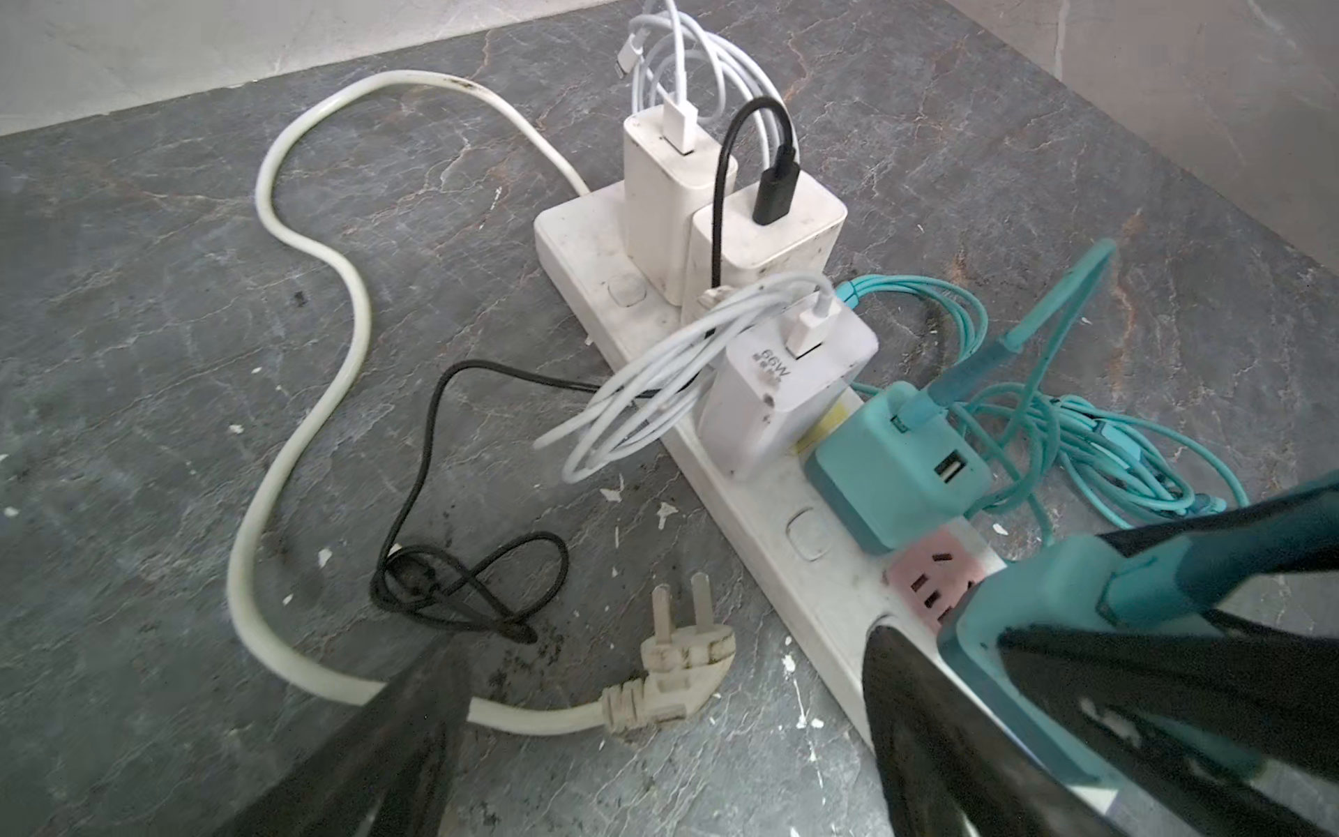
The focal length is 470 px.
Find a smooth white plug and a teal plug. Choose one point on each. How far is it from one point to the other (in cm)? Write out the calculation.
Smooth white plug: pixel (690, 655), depth ≈ 16.5 cm
Teal plug: pixel (899, 480), depth ≈ 14.5 cm
Difference in the image plane ≈ 8.8 cm
Depth difference = 16.5 − 14.5 = 2.0 cm
Total distance = √(difference in the image plane² + depth difference²) = √(8.8² + 2.0²) = 9.0 cm
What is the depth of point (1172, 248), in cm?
32.6
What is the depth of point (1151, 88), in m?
0.40
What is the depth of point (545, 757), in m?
0.16
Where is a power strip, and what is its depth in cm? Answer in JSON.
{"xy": [820, 579], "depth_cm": 16.9}
